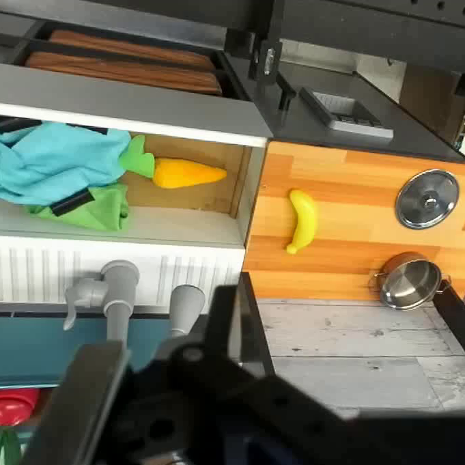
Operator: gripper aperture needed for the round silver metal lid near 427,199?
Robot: That'd be about 9.5 cm.
